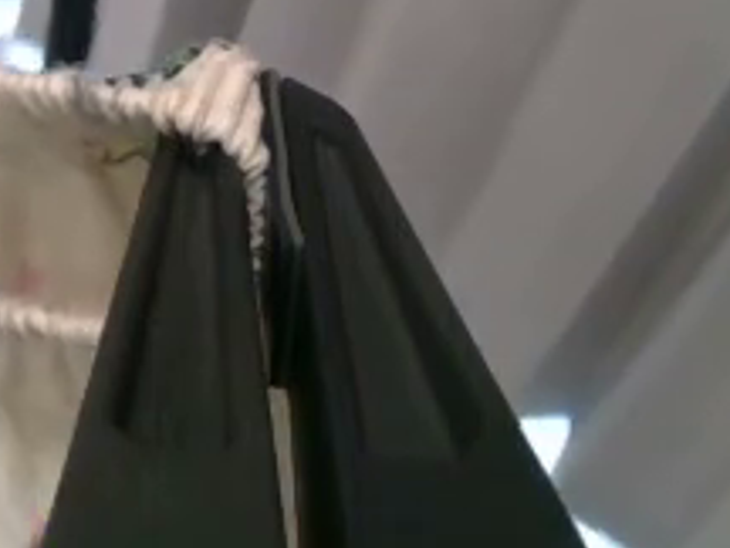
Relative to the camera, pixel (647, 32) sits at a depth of 104.6 cm.
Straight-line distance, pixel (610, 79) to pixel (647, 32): 6.0 cm.
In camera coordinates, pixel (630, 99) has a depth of 108.4 cm.
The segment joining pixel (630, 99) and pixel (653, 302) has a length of 22.1 cm.
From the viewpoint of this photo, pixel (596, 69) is 109.1 cm away.
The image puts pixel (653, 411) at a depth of 121.4 cm.
